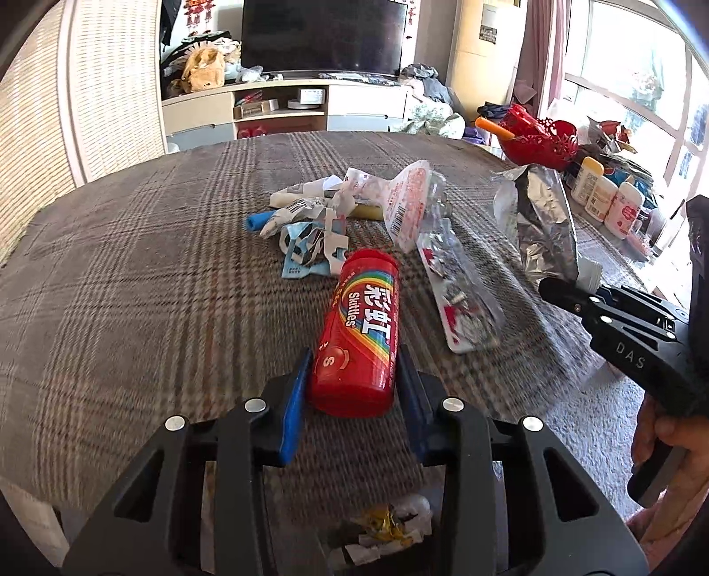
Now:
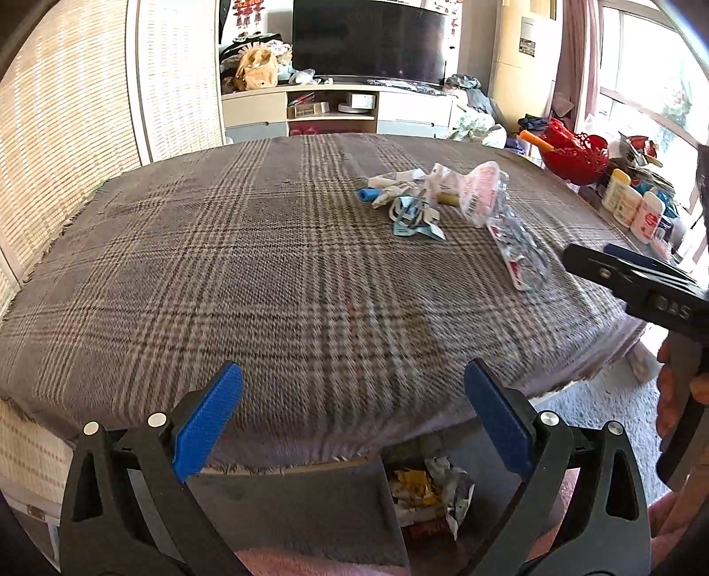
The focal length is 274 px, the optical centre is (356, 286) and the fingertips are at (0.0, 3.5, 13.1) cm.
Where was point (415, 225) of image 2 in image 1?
[310, 261]
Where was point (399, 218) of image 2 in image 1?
[292, 251]
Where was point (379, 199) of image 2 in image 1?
[266, 228]
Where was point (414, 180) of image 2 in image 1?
[322, 193]
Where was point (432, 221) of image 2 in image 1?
[335, 252]
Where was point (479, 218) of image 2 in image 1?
[405, 241]
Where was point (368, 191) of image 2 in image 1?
[258, 217]
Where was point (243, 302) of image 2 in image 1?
[107, 385]
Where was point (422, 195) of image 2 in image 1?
[322, 217]
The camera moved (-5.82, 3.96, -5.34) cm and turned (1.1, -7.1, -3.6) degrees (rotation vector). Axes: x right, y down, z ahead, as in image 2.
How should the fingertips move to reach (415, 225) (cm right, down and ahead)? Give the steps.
Match in image 1: (310, 261)
Lens distortion: small
Without the rotation = (310, 261) rotated by (-1.1, 7.1, 3.6) degrees = (346, 265)
Disparity in x = 346 - 415 = -69 px
Pixels from centre = 346 - 356 = -10 px
Depth = (focal length × move right - pixels from centre × move ahead) / disparity = (274 × (-5.82) - (-10) × (-5.34)) / (-69) = (-1594.68 - 53.4) / (-69) = -1648.08 / (-69) = 23.9 cm
Right of the camera ≈ 5.3 cm
Down from the camera ≈ -5.4 cm
From the fingertips = (right, down, depth) - fingertips = (5.3, -5.4, 23.9) - (0.0, 3.5, 13.1) = (5.3, -8.9, 10.8) cm
Between the fingers? no
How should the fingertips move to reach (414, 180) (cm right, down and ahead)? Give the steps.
Match in image 1: (322, 193)
Lens distortion: too large to triangulate
Estimated depth ≈ 28.6 cm
Right of the camera ≈ 6.5 cm
Down from the camera ≈ -11.8 cm
From the fingertips = (right, down, depth) - fingertips = (6.5, -11.8, 28.6) - (0.0, 3.5, 13.1) = (6.5, -15.3, 15.5) cm
Between the fingers? no
